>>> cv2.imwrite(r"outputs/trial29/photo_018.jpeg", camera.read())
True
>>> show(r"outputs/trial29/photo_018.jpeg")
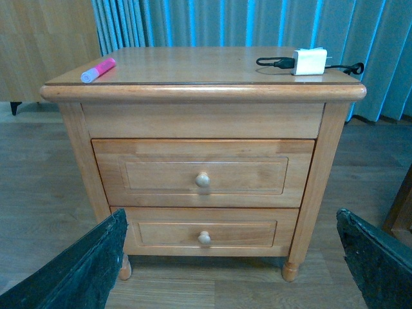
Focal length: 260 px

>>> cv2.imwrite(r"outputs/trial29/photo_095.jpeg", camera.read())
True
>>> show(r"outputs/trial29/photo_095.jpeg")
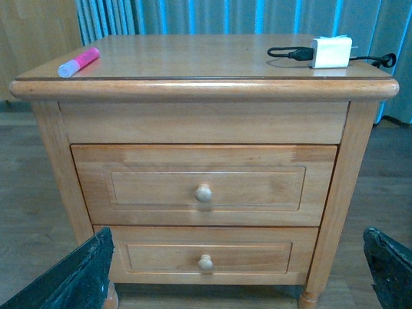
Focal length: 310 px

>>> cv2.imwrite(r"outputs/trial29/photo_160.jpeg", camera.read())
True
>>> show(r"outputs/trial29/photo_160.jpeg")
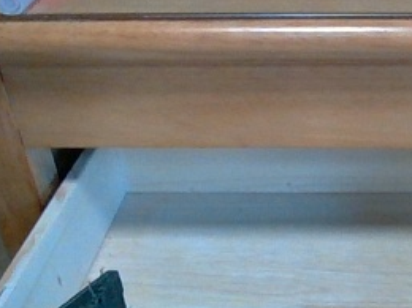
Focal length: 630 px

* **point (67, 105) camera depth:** 41 centimeters
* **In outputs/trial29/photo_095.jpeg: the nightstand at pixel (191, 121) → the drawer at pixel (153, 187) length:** 12 centimeters
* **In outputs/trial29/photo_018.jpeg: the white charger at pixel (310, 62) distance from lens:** 40 centimeters
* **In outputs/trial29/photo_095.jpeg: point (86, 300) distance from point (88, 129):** 37 centimeters
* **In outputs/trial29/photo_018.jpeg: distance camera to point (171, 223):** 53 centimeters
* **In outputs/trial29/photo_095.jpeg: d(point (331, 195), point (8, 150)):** 136 centimeters
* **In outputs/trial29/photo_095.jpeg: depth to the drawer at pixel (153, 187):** 46 centimeters
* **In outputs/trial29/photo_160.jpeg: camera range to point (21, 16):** 39 centimeters
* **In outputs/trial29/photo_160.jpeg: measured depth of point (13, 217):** 47 centimeters
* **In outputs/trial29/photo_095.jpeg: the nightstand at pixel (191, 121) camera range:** 41 centimeters
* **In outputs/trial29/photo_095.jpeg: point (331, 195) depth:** 46 centimeters
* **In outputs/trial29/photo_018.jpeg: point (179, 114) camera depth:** 40 centimeters
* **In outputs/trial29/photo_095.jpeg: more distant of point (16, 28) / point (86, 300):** Point (16, 28)
